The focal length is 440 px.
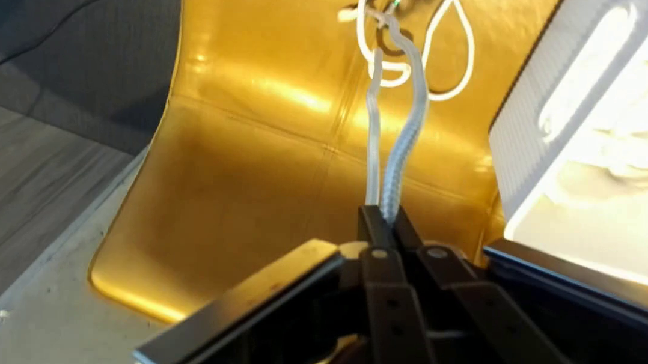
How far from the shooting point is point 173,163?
1.613ft

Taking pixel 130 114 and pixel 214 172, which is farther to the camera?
pixel 130 114

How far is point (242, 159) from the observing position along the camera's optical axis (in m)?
0.521

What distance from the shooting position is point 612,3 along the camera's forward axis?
1.035ft

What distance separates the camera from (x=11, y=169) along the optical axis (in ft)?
4.585

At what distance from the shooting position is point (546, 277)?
0.380ft

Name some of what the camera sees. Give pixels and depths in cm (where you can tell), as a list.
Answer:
- braided cord (418, 96)
- leather chair (262, 184): 51.0 cm

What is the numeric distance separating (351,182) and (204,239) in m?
0.190

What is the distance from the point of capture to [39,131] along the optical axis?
1.552 metres

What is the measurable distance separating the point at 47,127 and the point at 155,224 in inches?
56.32

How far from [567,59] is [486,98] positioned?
0.129 meters

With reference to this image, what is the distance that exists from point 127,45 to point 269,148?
1.073 m

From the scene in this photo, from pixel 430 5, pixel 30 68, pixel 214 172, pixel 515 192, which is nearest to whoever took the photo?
pixel 515 192

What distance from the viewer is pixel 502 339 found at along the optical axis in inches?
3.35

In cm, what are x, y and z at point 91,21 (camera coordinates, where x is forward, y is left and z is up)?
(135.4, 72.3, 49.8)

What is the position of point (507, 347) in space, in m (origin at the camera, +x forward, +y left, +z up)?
(0.083, -0.034, -0.031)

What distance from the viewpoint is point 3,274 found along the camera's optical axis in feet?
3.779

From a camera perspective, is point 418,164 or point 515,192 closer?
point 515,192
